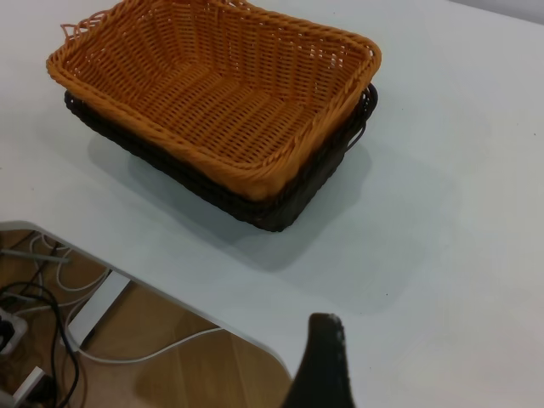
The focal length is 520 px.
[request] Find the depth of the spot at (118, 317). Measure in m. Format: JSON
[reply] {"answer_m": 1.292}
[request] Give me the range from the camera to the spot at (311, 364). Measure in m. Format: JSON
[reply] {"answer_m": 0.101}
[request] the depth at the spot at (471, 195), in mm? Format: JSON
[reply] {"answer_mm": 495}
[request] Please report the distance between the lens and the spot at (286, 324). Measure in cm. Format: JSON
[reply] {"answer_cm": 44.3}
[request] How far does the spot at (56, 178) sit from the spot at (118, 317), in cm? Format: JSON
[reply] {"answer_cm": 81.5}
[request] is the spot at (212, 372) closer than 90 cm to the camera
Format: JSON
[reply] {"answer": false}
